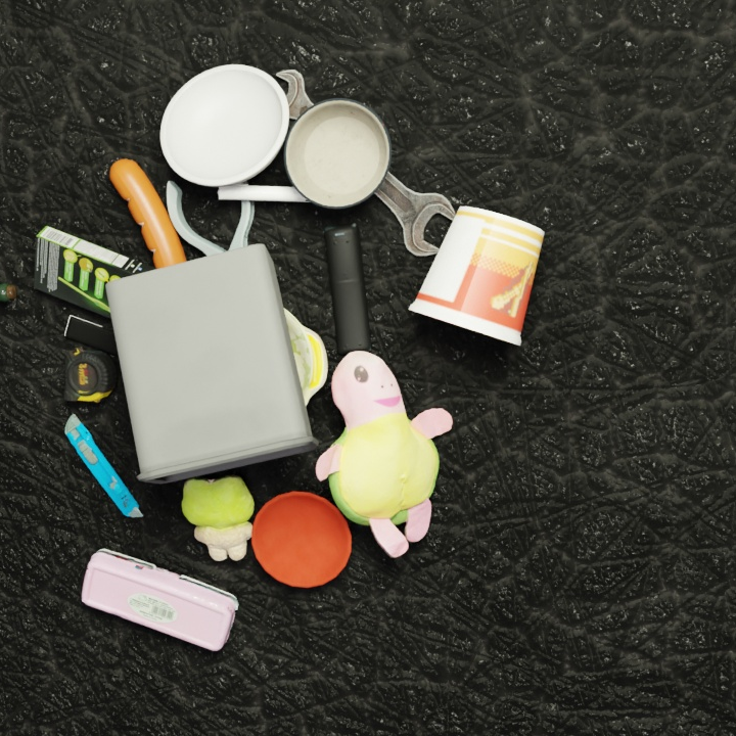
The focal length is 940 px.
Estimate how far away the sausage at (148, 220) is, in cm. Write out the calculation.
Opposite edges: (119, 159), (173, 265)
Physical span ≈ 14.2 cm
Apparent span = √((173 − 119)² + (265 − 159)²) = 119 px
Distance = focal length × physical span ÷ apparent span = 940 × 14.2 ÷ 119 = 112.2 cm
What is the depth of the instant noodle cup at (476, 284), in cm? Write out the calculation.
Opposite edges: (501, 214), (464, 329)
Physical span ≈ 13.1 cm
Apparent span = √((501 − 464)² + (329 − 214)²) = 121 px
Distance = focal length × physical span ÷ apparent span = 940 × 13.1 ÷ 121 = 101.8 cm
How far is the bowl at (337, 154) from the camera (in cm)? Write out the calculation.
Opposite edges: (337, 99), (337, 209)
Physical span ≈ 12.1 cm
Apparent span = 209 − 99 = 110 px
Distance = focal length × physical span ÷ apparent span = 940 × 12.1 ÷ 110 = 103.4 cm
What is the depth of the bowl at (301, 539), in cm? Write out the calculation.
Opposite edges: (250, 539), (351, 539)
Physical span ≈ 12.4 cm
Apparent span = 351 − 250 = 101 px
Distance = focal length × physical span ÷ apparent span = 940 × 12.4 ÷ 101 = 115.4 cm
